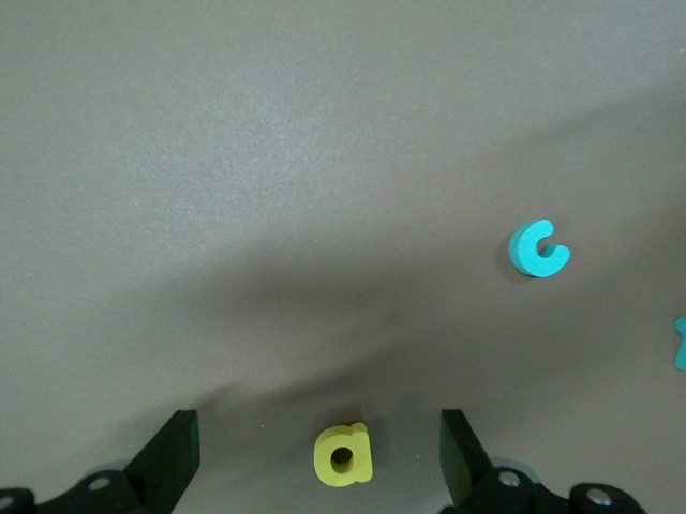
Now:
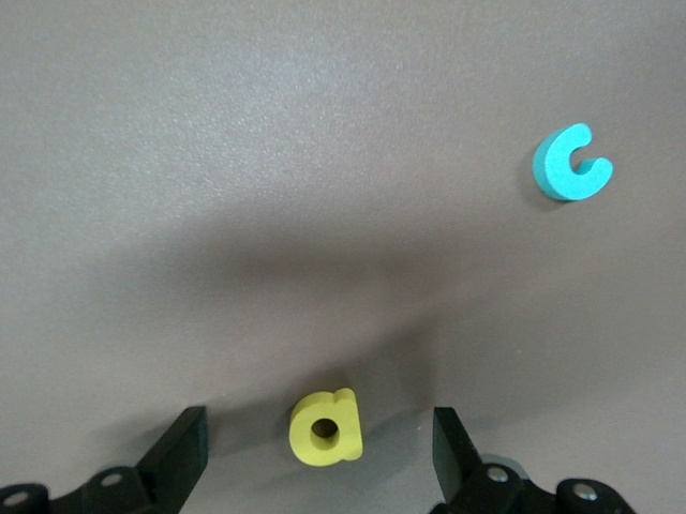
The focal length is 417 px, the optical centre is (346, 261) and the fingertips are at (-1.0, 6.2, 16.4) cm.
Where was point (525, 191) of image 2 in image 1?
[503, 268]
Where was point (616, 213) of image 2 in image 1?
[574, 286]
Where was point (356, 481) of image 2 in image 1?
[366, 500]
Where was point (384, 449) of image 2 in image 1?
[389, 473]
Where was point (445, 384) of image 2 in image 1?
[440, 406]
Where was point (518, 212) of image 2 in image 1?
[497, 284]
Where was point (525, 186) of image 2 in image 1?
[503, 264]
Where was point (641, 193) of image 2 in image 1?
[592, 271]
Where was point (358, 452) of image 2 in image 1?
[368, 475]
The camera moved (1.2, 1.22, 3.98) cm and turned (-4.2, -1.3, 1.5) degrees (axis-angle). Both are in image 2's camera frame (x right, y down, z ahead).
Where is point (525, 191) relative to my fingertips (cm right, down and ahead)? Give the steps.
Same point in image 1: (503, 268)
Lens distortion: small
Without the rotation = (503, 268) rotated by (4.2, 1.3, -1.5) degrees = (514, 233)
Shift in y = 233 - 191 = 42 px
Pixels from centre = 233 - 261 = -28 px
Depth = (focal length × move down - pixels from centre × move ahead) / shift = (417 × 1.22 - (-28) × 3.98) / 42 = (508.74 - (-111.44)) / 42 = 620.18 / 42 = 14.8 cm
Right of the camera = (x - centre x) × depth / focal length = (525 - 346) × 14.8 / 417 = 6.4 cm
Down from the camera = (y - centre y) × depth / focal length = (191 - 261) × 14.8 / 417 = -2.5 cm
From the fingertips = (right, down, depth) - fingertips = (6.4, -2.5, 14.8) - (-1.0, 6.2, 16.4) = (7.4, -8.7, -1.6) cm
Between the fingers? no
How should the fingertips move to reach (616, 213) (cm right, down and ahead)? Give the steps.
Same point in image 1: (574, 286)
Lens distortion: small
Without the rotation = (574, 286) rotated by (4.2, 1.3, -1.5) degrees = (586, 249)
Shift in y = 249 - 213 = 36 px
Pixels from centre = 249 - 261 = -12 px
Depth = (focal length × move down - pixels from centre × move ahead) / shift = (417 × 1.22 - (-12) × 3.98) / 36 = (508.74 - (-47.76)) / 36 = 556.5 / 36 = 15.5 cm
Right of the camera ≈ 10.2 cm
Down from the camera ≈ -1.8 cm
From the fingertips = (right, down, depth) - fingertips = (10.2, -1.8, 15.5) - (-1.0, 6.2, 16.4) = (11.2, -8.0, -0.9) cm
Between the fingers? no
